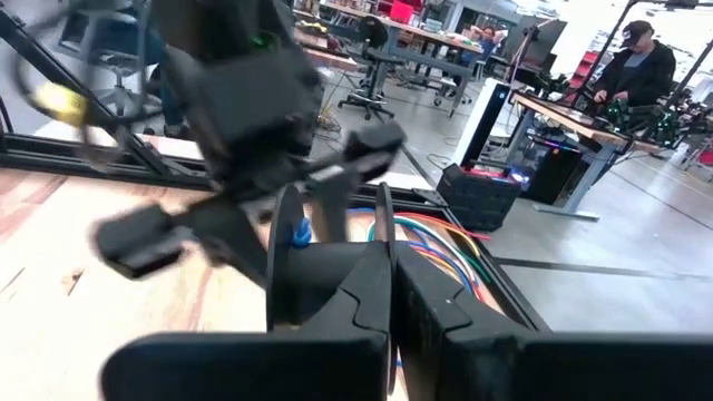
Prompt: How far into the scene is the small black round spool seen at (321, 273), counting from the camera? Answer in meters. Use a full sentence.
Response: Judging by eye, the small black round spool seen at (321, 273) is 0.11 metres from the camera.

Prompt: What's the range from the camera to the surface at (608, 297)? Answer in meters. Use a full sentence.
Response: Seen from the camera, the surface at (608, 297) lies at a depth of 2.14 metres.

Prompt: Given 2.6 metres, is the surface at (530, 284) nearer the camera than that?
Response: Yes.

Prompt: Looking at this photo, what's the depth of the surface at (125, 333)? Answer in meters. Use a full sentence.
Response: In this image, the depth of the surface at (125, 333) is roughly 0.34 metres.

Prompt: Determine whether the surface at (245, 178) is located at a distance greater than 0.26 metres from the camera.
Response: No.

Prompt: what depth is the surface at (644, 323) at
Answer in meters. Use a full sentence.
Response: Seen from the camera, the surface at (644, 323) lies at a depth of 2.00 metres.

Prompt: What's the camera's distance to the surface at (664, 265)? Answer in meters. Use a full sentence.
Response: The picture puts the surface at (664, 265) at a depth of 2.70 metres.

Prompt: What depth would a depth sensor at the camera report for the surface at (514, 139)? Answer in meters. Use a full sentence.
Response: The range from the camera to the surface at (514, 139) is 3.47 metres.

